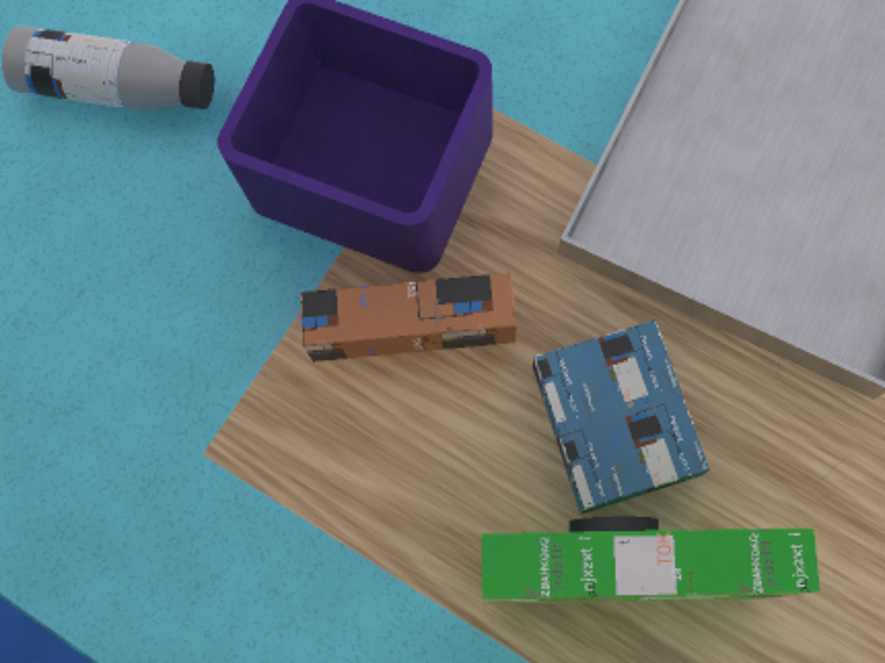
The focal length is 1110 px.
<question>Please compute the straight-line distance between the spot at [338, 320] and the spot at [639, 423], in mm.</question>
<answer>187 mm</answer>
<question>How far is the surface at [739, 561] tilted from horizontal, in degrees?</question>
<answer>0°</answer>
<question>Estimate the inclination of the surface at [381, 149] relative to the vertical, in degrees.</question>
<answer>90°</answer>
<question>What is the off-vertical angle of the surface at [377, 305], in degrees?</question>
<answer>90°</answer>
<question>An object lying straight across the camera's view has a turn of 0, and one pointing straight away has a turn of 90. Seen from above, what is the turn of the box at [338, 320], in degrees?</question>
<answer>5°</answer>
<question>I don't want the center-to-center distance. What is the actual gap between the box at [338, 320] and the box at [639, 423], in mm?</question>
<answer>19 mm</answer>
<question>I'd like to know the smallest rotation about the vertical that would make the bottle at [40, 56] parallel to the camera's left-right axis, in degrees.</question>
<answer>10°</answer>
